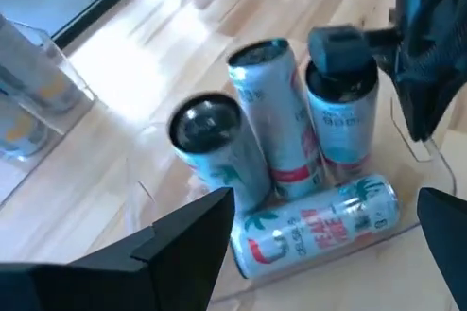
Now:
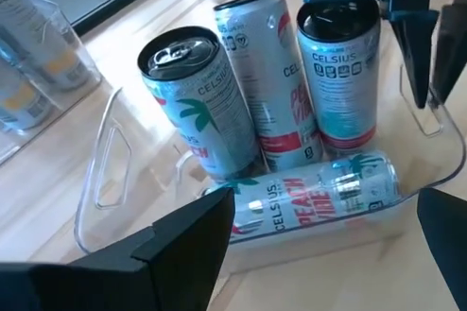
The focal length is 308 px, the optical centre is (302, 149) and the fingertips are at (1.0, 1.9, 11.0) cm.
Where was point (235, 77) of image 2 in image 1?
[251, 125]
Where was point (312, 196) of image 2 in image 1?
[327, 223]
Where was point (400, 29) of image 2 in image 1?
[401, 87]
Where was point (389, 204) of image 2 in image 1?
[392, 221]
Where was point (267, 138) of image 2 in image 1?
[279, 171]
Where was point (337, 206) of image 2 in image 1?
[349, 229]
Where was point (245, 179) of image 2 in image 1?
[263, 211]
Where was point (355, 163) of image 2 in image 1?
[360, 188]
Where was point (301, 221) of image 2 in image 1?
[319, 246]
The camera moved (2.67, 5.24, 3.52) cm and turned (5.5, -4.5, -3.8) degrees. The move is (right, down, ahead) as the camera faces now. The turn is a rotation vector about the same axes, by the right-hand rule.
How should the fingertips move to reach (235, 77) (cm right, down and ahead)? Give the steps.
In image 1: (251, 125)
Lens distortion: small
With the camera's turn undone = (251, 125) rotated by (-5.5, 4.5, 3.8) degrees = (276, 152)
Parallax in y = 152 - 77 = 75 px
Pixels from centre = 152 - 149 = 3 px
Depth = (focal length * move down - pixels from centre * move ahead) / parallax = (308 * 5.24 - 3 * 3.52) / 75 = (1613.92 - 10.56) / 75 = 1603.36 / 75 = 21.4 cm
Right of the camera = (x - centre x) * depth / focal length = (235 - 302) * 21.4 / 308 = -4.7 cm
Down from the camera = (y - centre y) * depth / focal length = (77 - 149) * 21.4 / 308 = -5.0 cm
Offset = (right, down, depth) - fingertips = (-4.7, -5.0, 21.4) - (1.0, 1.9, 11.0) = (-5.7, -6.9, 10.4) cm
Is that point where the fingertips would close? no
